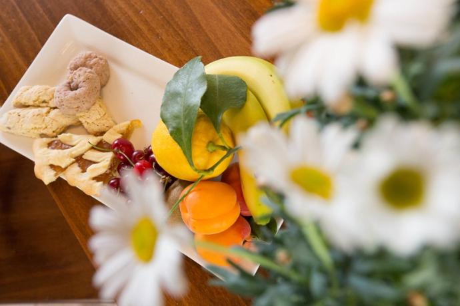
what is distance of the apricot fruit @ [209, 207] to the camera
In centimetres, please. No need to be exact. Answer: 64 centimetres
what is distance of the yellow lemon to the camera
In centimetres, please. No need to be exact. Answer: 63 centimetres
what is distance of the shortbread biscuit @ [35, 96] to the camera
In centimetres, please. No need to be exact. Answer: 76 centimetres
